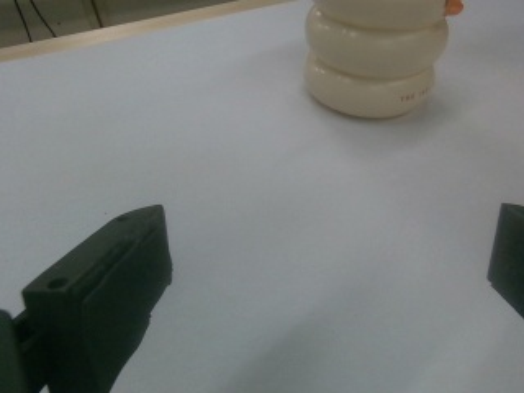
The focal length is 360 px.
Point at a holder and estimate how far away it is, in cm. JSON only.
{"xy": [374, 56], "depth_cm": 22.9}
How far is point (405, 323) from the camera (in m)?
0.157
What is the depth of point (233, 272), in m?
0.173
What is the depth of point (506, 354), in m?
0.148
